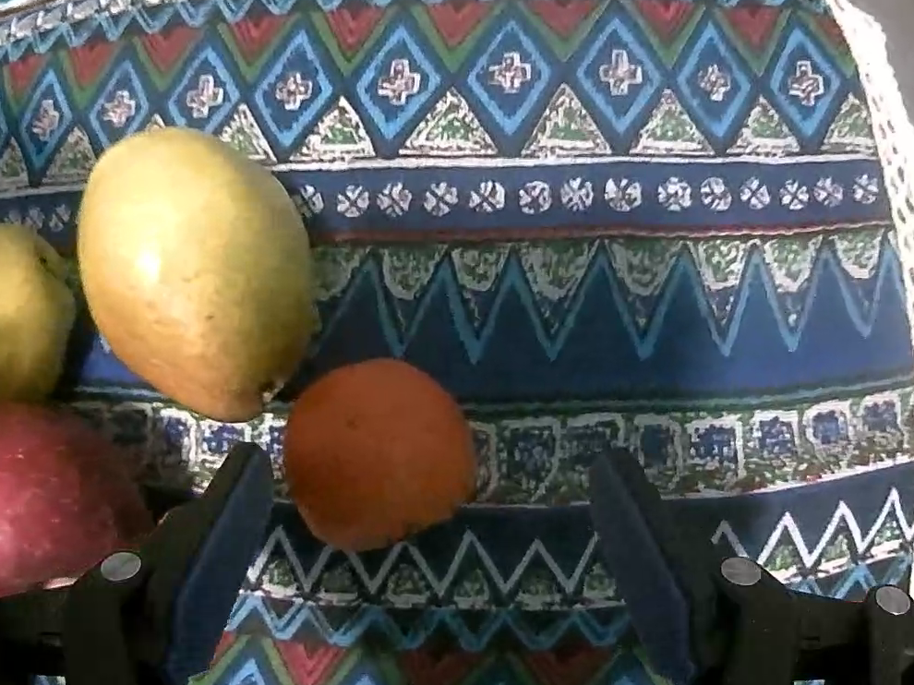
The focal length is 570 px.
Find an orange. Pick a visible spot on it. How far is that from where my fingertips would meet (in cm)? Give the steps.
Where the fingertips would meet: at (433, 468), depth ≈ 12.9 cm
Orange: at (380, 450), depth ≈ 11.8 cm
Ahead = object depth - fingertip depth = 11.8 - 12.9 = -1.1 cm
Right of the fingertips ≈ -1.1 cm
Down from the fingertips ≈ -0.7 cm
Total distance = √(ahead² + right² + down²) = √((-1.1)² + (-1.1)² + (-0.7)²) = 1.7 cm
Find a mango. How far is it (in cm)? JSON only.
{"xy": [194, 269], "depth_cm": 11.5}
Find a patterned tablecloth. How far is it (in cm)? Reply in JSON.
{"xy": [545, 230], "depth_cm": 16.7}
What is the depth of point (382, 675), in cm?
13.7
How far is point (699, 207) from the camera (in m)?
0.159
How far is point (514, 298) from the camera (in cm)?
16.3
